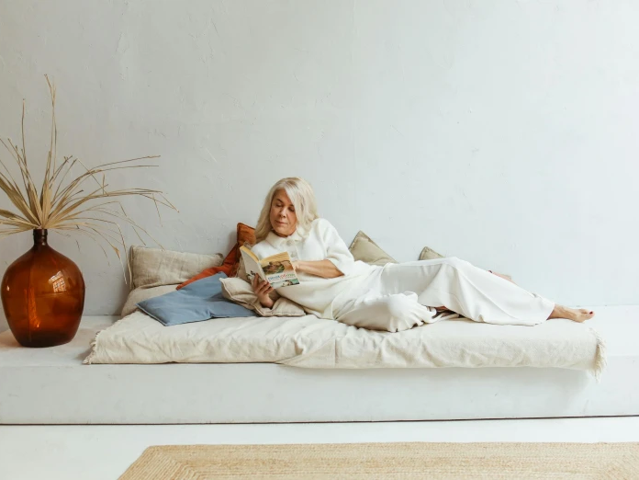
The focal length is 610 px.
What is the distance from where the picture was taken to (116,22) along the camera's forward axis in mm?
3599

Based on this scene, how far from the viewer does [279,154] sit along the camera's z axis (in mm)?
3719

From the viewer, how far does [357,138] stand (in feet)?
12.2

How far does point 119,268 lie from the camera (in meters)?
3.75

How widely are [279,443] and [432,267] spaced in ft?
3.92

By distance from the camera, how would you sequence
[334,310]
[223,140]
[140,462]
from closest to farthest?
1. [140,462]
2. [334,310]
3. [223,140]

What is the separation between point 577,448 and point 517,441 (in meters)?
0.22

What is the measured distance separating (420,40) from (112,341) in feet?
8.05

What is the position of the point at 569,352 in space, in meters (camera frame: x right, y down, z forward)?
(1.09, 0.49, 2.69)

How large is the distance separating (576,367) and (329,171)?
69.9 inches

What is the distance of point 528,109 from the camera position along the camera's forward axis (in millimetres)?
3763

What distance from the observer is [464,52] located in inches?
146

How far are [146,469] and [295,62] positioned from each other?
7.98ft

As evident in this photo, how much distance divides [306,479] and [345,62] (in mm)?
2451

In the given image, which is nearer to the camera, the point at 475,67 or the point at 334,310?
the point at 334,310

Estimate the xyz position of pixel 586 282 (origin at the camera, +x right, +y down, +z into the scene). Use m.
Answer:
(1.68, 0.27, 3.87)

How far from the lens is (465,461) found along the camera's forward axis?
228cm

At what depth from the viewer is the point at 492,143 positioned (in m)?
3.77

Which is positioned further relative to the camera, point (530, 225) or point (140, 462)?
point (530, 225)

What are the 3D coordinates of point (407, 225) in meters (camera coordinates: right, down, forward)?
(0.54, -0.09, 3.80)

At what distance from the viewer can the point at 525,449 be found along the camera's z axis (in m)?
2.38

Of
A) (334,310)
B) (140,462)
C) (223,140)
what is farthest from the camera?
(223,140)

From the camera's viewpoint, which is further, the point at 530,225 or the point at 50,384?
the point at 530,225
